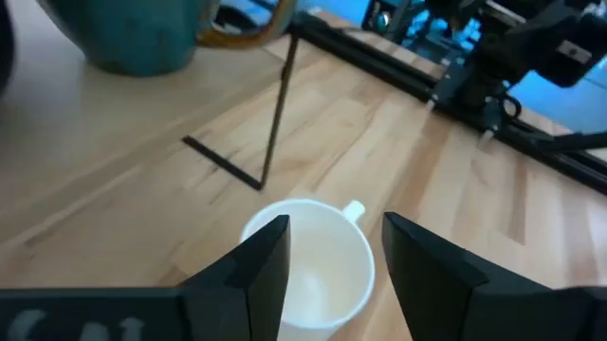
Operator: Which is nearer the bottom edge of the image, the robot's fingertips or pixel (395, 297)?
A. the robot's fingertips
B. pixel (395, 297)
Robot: B.
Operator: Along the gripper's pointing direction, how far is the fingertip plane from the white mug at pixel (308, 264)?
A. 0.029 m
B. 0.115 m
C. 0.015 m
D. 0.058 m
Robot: B.
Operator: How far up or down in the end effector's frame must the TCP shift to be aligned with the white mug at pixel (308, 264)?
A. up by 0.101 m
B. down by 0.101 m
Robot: B.
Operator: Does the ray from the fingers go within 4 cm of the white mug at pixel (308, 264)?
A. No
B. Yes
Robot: A.
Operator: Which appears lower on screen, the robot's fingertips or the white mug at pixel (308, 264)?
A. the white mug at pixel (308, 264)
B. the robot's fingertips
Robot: A.
